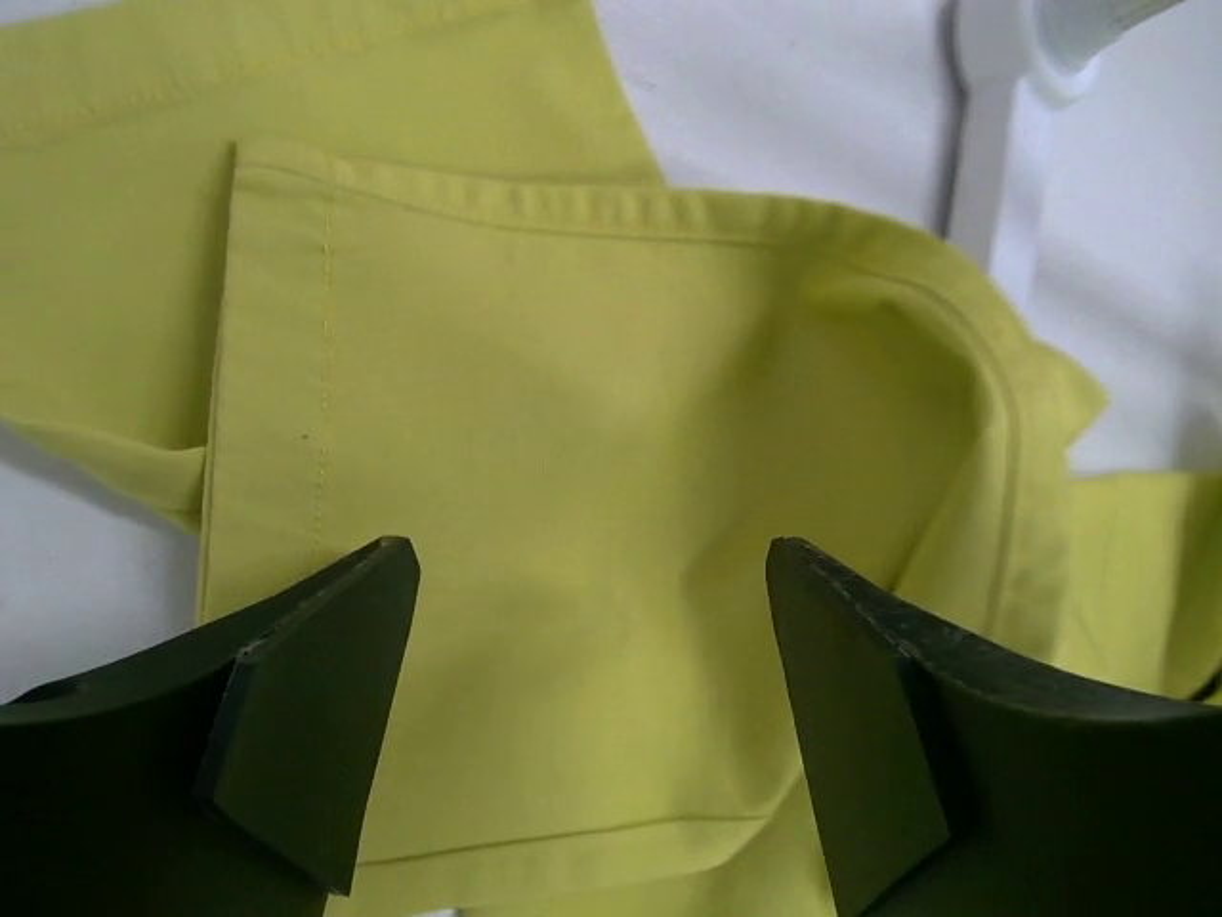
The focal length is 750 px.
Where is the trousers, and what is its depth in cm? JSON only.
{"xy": [611, 383], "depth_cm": 19.9}
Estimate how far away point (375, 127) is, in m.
0.18
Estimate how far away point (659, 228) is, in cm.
20.4
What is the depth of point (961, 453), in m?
0.16
